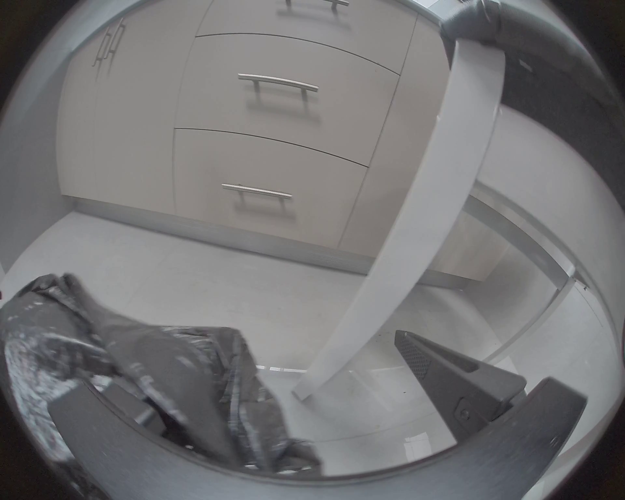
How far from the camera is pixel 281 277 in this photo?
0.471 meters

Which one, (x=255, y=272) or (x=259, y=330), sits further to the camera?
(x=255, y=272)

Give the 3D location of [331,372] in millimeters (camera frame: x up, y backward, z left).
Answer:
(-119, -142, -18)

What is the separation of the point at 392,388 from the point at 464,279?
2.442 feet

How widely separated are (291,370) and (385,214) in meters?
0.414

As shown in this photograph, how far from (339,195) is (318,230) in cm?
10.1

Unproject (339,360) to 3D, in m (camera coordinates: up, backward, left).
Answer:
(-0.094, -0.128, -0.023)

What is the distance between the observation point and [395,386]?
0.279 m

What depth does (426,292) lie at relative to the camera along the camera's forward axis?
0.604 m

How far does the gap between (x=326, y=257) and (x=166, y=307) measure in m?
0.460

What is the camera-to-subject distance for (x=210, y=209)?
0.377 meters

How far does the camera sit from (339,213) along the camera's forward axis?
40.5 cm

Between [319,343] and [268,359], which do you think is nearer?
[268,359]

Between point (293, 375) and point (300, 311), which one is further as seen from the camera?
point (300, 311)

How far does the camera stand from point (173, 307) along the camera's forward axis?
0.290 meters

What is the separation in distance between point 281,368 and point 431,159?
1.157 feet

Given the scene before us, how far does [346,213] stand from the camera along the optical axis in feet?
1.328

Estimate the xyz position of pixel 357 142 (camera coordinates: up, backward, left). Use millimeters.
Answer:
(228, -312, -97)

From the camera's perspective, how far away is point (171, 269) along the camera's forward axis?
14.39 inches

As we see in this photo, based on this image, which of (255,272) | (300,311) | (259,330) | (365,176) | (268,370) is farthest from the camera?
(255,272)

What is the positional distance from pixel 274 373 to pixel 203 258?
1.190ft

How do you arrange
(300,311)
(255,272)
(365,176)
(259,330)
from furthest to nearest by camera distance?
(255,272) > (300,311) > (365,176) > (259,330)

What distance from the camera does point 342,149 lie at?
321 millimetres
